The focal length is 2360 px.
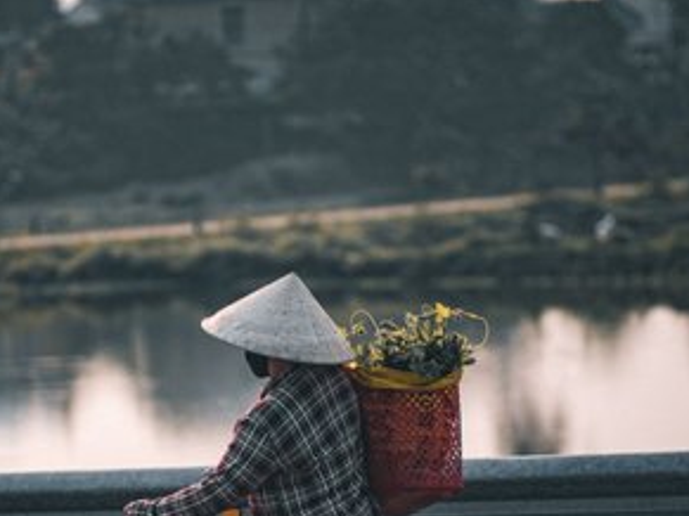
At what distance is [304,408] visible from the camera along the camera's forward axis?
7337 millimetres

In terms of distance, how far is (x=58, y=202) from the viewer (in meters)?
69.5

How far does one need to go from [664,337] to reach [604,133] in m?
27.9

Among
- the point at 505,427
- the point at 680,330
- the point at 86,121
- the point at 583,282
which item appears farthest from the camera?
the point at 86,121

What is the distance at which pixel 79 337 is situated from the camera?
44567 mm

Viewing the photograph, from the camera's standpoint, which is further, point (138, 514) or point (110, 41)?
point (110, 41)

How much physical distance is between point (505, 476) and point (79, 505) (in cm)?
153

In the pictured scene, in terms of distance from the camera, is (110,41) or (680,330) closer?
(680,330)

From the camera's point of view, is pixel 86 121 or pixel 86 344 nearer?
pixel 86 344

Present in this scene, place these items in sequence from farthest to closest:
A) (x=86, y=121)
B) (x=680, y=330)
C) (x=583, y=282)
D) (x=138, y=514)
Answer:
1. (x=86, y=121)
2. (x=583, y=282)
3. (x=680, y=330)
4. (x=138, y=514)

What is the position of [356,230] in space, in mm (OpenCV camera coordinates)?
(285, -662, 57478)

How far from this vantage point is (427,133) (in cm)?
7413

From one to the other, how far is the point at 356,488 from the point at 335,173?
219 feet

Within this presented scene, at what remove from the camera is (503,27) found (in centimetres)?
7860

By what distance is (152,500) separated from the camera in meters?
7.70

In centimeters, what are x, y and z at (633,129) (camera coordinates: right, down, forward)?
(861, -384, 7085)

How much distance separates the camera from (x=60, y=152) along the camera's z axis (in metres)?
72.0

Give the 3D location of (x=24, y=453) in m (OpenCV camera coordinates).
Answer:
(-3.98, 2.43, 29.15)

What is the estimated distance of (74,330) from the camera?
1809 inches

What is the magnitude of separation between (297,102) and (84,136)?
7.47 m

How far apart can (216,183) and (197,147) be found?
277 centimetres

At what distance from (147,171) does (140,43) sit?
543 cm

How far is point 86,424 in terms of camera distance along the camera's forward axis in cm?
3187
